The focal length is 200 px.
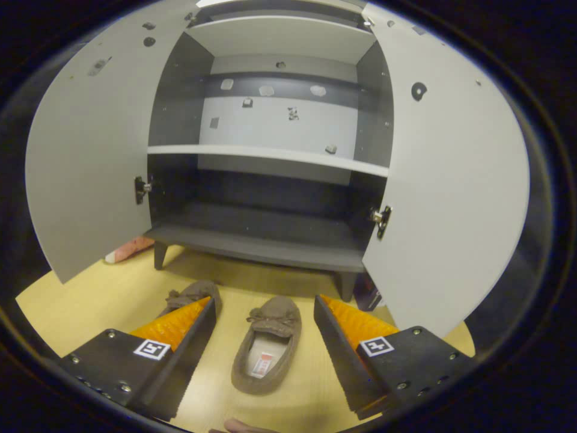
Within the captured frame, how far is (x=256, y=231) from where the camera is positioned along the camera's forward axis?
439 millimetres

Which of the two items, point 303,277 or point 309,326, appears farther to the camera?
point 303,277

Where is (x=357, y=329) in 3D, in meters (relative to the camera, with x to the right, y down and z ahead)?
(0.044, 0.075, 0.092)

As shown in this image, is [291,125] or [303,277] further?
[291,125]

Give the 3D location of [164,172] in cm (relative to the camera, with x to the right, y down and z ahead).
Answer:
(-30.6, -13.0, 39.8)

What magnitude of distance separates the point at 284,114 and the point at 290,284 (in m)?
0.556

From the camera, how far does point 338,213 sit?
630mm

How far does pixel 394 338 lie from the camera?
0.067 metres

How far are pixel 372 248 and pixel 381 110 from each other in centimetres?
33.4

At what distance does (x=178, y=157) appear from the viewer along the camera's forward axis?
44.6 cm

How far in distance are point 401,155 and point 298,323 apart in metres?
0.356

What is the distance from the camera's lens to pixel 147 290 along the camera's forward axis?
32.1 centimetres

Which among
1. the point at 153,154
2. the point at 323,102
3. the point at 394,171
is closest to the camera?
the point at 394,171

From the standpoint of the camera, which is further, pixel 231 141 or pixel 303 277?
pixel 231 141

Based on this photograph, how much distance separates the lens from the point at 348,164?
1.045 feet

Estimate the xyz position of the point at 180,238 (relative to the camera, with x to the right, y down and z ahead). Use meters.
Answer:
(-0.225, 0.052, 0.354)

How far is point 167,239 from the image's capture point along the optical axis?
1.140 feet

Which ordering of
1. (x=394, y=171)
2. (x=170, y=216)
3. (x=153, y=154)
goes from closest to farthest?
1. (x=394, y=171)
2. (x=153, y=154)
3. (x=170, y=216)

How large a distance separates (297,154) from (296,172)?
0.904 feet

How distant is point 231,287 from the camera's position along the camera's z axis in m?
0.402

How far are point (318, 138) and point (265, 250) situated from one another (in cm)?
42.3

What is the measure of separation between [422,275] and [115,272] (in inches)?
25.09

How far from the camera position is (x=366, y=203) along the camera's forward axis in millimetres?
421
